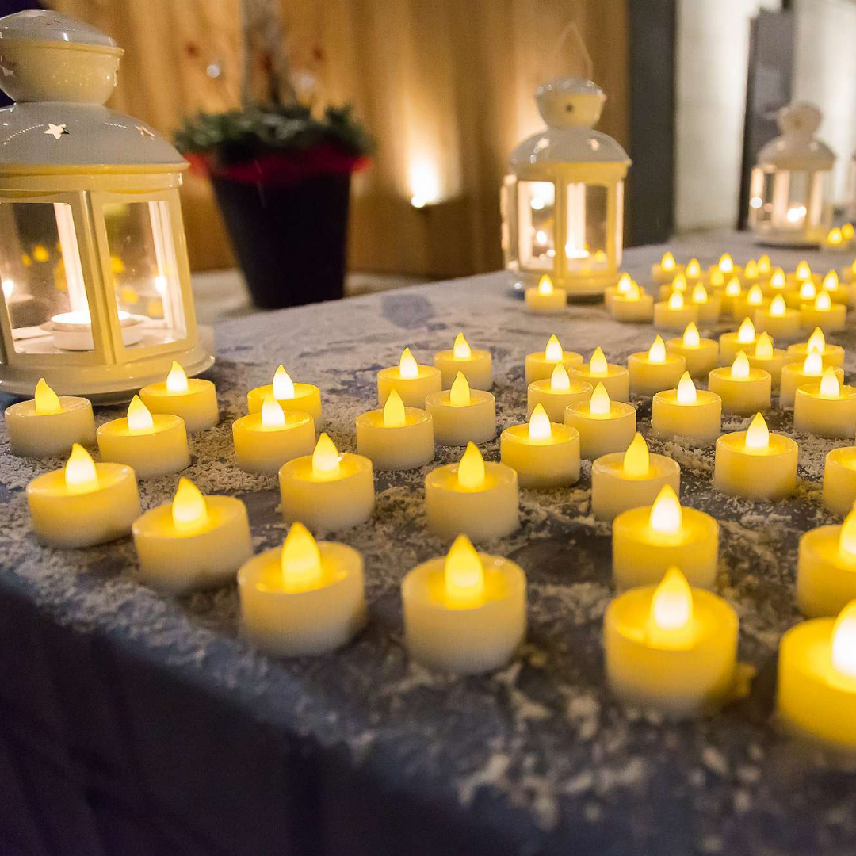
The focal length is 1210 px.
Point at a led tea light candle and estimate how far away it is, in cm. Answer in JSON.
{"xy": [672, 648], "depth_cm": 33.0}
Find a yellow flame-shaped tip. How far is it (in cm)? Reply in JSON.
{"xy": [300, 560], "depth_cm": 36.2}
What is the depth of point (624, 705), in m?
0.34
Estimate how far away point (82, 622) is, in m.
0.37
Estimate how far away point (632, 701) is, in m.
0.34
